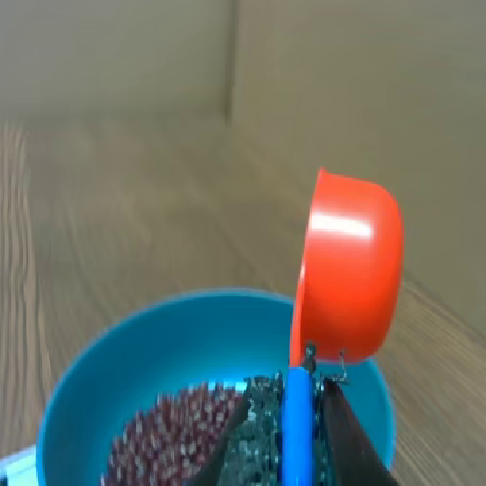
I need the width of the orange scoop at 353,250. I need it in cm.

The real-world width of the orange scoop at 353,250 is close to 2.9 cm.

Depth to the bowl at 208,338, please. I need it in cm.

In this image, the depth of the bowl at 208,338 is roughly 29.1 cm.

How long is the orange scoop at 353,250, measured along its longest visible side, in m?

The estimate for the length of the orange scoop at 353,250 is 0.056 m.

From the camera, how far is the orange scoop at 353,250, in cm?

The orange scoop at 353,250 is at a depth of 12.4 cm.

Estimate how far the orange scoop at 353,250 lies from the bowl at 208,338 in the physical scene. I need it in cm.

The straight-line distance between the bowl at 208,338 and the orange scoop at 353,250 is 19.6 cm.

